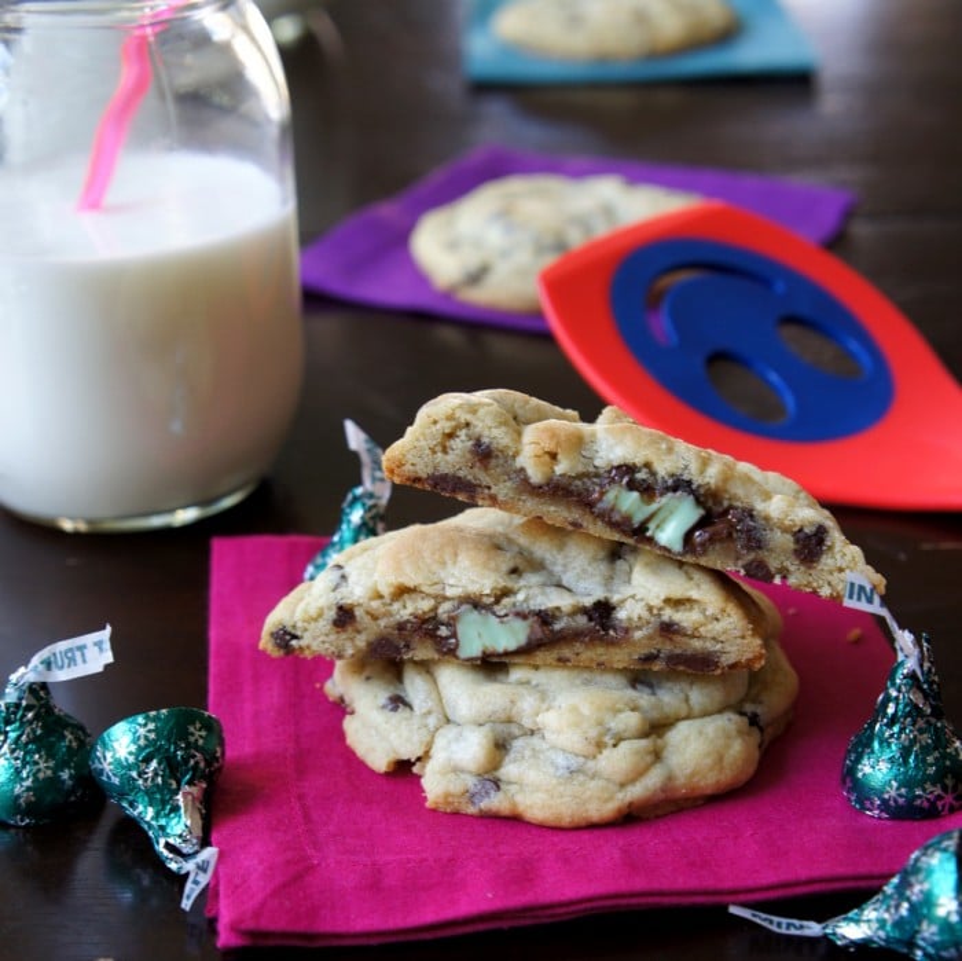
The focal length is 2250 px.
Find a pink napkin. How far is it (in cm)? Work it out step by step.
Position in the image: (483, 866)
Edges: (219, 795), (961, 817)
Size in pixels = √((961 - 219)² + (817 - 795)²) = 742 px
True size ≈ 12.3 cm
Distance = focal length · true size / size in pixels = 2250 · 12.3 / 742 = 37.3 cm
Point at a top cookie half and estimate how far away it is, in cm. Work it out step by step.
Position in the image: (627, 485)
Edges: (408, 428), (882, 580)
Size in pixels = √((882 - 408)² + (580 - 428)²) = 498 px
True size ≈ 8.4 cm
Distance = focal length · true size / size in pixels = 2250 · 8.4 / 498 = 38.0 cm
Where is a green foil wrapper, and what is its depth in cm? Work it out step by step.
Position in the image: (164, 776)
Edges: (150, 711), (184, 872)
Size in pixels = √((184 - 150)² + (872 - 711)²) = 165 px
True size ≈ 2.7 cm
Distance = focal length · true size / size in pixels = 2250 · 2.7 / 165 = 36.8 cm
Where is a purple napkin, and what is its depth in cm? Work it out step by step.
Position in the image: (392, 220)
Edges: (301, 261), (845, 191)
Size in pixels = √((845 - 301)² + (261 - 191)²) = 548 px
True size ≈ 15.8 cm
Distance = focal length · true size / size in pixels = 2250 · 15.8 / 548 = 64.9 cm
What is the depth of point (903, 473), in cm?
49.6
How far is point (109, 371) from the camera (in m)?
0.456
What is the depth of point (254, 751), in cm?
39.7
